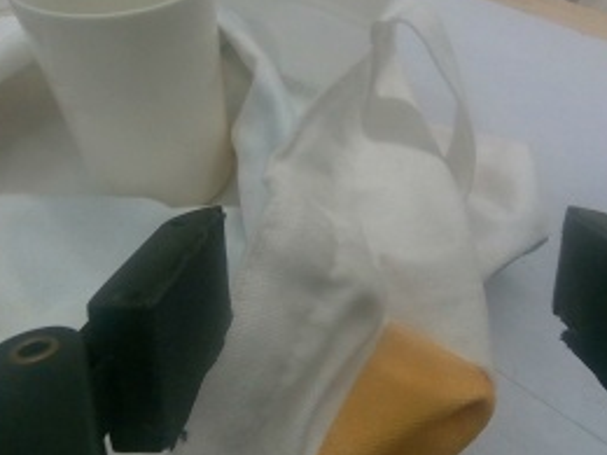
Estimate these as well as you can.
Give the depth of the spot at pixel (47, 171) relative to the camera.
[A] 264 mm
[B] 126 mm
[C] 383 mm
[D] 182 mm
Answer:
[A]
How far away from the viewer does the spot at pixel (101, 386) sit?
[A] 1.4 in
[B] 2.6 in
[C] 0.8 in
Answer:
[B]
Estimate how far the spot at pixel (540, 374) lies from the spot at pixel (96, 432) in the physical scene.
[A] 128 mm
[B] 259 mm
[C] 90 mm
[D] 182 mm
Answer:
[D]
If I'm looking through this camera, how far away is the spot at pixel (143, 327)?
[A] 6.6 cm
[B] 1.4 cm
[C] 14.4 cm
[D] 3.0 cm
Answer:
[A]
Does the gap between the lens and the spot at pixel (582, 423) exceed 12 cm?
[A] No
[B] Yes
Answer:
[B]
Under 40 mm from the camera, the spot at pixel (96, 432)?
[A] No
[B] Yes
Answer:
[A]
